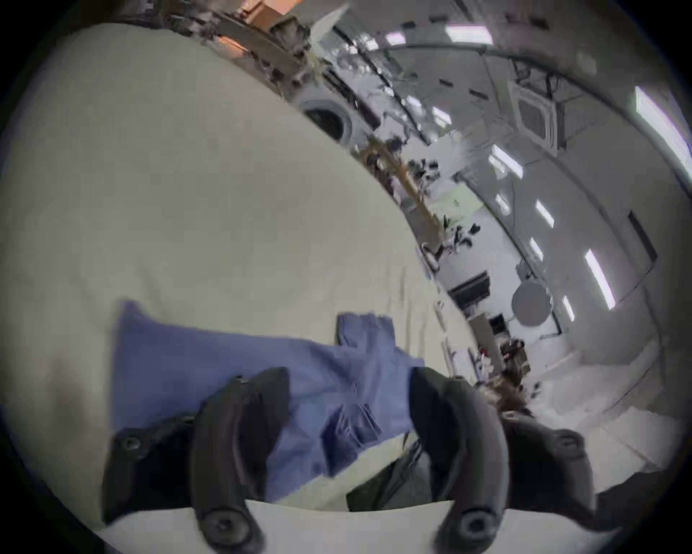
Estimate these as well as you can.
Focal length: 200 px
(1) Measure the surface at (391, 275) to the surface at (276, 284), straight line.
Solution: 15.3 in.
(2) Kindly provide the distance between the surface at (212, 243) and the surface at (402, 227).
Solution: 41.9 in.
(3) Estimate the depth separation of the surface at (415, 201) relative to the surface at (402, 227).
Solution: 33.1 in.
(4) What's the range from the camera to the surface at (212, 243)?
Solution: 6.9 in.
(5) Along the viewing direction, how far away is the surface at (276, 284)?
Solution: 8.8 in.
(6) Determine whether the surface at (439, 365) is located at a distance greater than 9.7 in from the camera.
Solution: Yes.
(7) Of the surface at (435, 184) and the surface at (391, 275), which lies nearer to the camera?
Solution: The surface at (391, 275).
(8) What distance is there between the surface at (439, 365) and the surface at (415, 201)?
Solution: 71.0 in.
